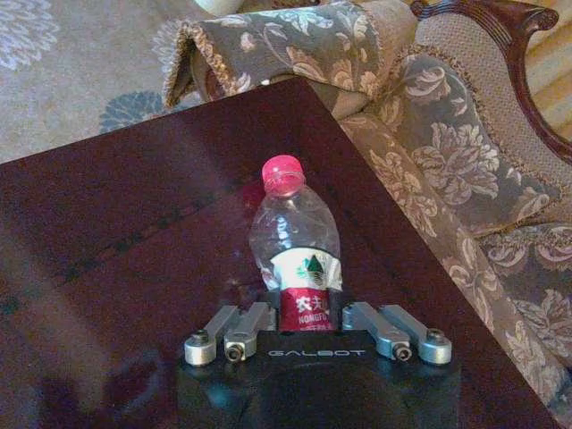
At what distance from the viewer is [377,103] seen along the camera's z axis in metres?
1.197

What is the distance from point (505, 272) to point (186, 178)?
1.247 metres

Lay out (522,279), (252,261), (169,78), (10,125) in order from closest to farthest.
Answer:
1. (252,261)
2. (169,78)
3. (10,125)
4. (522,279)

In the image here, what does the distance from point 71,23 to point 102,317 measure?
1481 millimetres

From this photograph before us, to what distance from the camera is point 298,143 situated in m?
0.335

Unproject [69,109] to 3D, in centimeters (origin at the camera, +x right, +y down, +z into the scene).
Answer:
(-71.3, -35.8, 113.8)

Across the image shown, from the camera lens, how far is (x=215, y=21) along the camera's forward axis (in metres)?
0.712

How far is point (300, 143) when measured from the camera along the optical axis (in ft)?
1.107

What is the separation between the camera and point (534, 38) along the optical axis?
3.842 ft

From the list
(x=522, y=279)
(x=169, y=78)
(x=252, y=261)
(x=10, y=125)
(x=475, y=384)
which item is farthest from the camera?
(x=522, y=279)

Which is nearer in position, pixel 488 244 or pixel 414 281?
pixel 414 281

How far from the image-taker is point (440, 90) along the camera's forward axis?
3.621 feet

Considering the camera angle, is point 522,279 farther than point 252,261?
Yes

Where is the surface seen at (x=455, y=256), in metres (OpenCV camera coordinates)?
(0.532, 0.117, 1.112)

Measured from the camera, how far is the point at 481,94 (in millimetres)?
1148

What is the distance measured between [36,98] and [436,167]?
4.329 feet

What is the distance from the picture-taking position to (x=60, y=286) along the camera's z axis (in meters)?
0.194

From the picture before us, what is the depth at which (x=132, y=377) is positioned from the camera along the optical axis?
193 millimetres

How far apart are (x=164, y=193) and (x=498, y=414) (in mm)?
363

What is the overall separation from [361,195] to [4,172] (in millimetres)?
283

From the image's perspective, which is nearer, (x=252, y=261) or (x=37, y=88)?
(x=252, y=261)

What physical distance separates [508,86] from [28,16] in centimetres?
168.0

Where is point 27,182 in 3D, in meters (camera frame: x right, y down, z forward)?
(-0.155, -0.022, 0.208)
